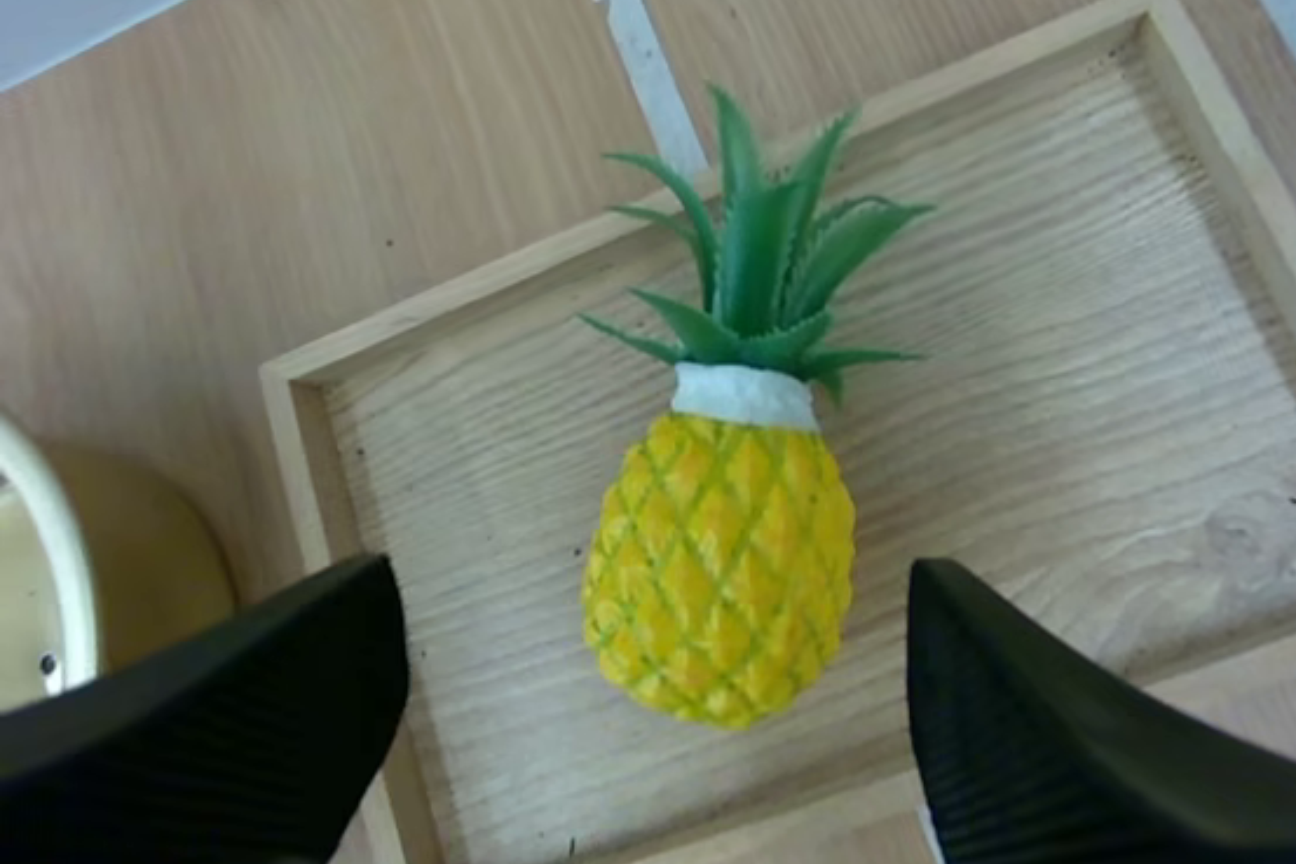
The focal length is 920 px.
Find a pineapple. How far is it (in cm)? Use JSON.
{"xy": [720, 558], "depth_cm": 17.6}
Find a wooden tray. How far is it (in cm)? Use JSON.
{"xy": [1154, 429], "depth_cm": 21.9}
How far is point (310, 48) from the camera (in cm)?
29.8
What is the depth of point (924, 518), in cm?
22.6
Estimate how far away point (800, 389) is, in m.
0.195
